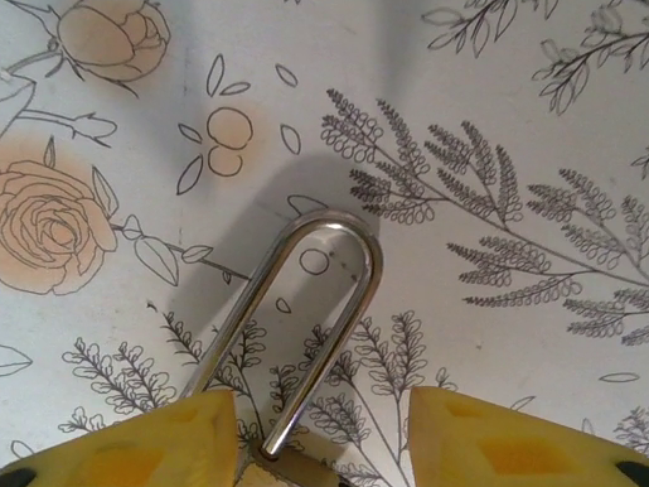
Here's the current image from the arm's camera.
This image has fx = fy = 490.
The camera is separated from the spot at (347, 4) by 92 millimeters.
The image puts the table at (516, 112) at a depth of 103 millimeters.
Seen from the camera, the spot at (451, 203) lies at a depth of 106 millimeters.
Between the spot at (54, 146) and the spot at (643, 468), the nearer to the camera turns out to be the spot at (643, 468).
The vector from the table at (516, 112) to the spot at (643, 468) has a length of 68 millimeters.
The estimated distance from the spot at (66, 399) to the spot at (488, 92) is 109 millimeters.
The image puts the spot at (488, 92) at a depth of 101 millimeters.
